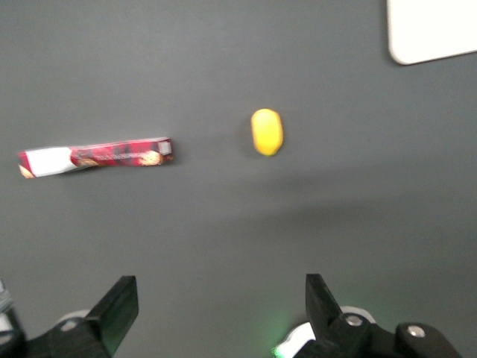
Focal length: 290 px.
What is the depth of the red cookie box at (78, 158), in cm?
53.7
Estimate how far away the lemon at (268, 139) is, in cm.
51.8
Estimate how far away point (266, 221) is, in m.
0.59
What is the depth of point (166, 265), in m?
0.61
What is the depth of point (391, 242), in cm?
59.3
